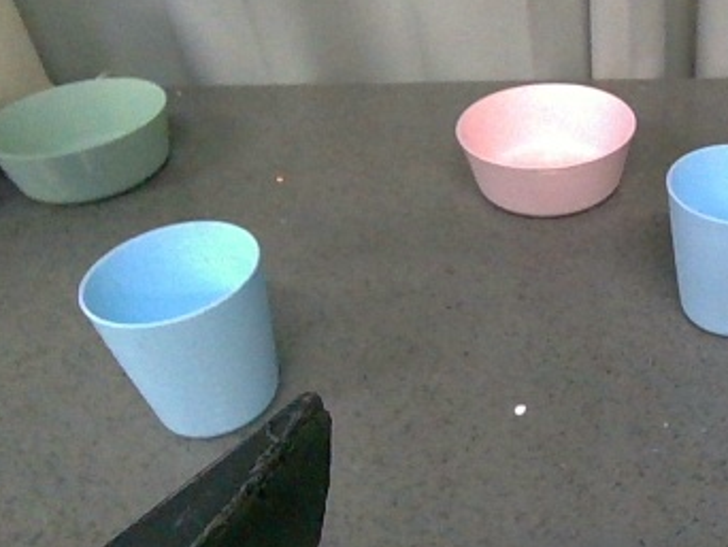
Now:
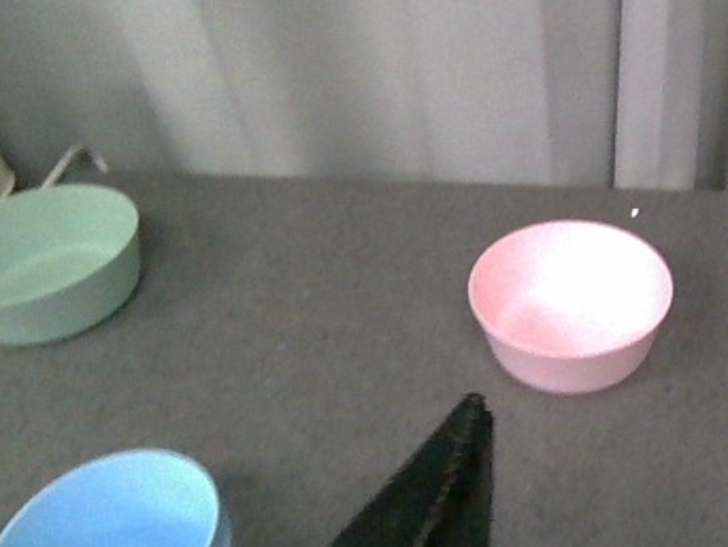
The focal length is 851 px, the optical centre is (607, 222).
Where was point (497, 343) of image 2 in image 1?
[480, 169]
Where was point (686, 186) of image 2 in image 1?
[656, 73]
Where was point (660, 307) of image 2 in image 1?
[625, 134]
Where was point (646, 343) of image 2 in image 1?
[616, 167]
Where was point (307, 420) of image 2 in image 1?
[318, 244]
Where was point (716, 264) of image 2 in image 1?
[682, 128]
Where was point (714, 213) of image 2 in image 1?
[681, 92]
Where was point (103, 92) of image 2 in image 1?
[130, 12]
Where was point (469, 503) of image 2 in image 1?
on the gripper
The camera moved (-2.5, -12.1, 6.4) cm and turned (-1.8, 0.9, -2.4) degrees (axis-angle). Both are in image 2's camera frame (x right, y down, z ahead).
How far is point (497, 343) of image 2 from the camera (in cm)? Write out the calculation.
Same point in image 1: (480, 169)
Lens distortion: small
Corrected for the turn = (480, 169) rotated by (1.8, -0.9, 2.4) degrees = (469, 136)
Shift in y = 136 − 343 = -207 px
Pixels from centre = 136 − 222 = -86 px
Depth = (focal length × move down − pixels from centre × move ahead) / shift = (851 × (-12.1) − (-86) × 6.4) / (-207) = (-10297.1 − (-550.4)) / (-207) = -9746.7 / (-207) = 47.1 cm
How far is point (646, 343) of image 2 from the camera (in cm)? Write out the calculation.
Same point in image 1: (616, 167)
Lens distortion: small
Corrected for the turn = (616, 167) rotated by (1.8, -0.9, 2.4) degrees = (606, 140)
Shift in y = 140 − 343 = -203 px
Pixels from centre = 140 − 222 = -82 px
Depth = (focal length × move down − pixels from centre × move ahead) / shift = (851 × (-12.1) − (-82) × 6.4) / (-203) = (-10297.1 − (-524.8)) / (-203) = -9772.3 / (-203) = 48.1 cm
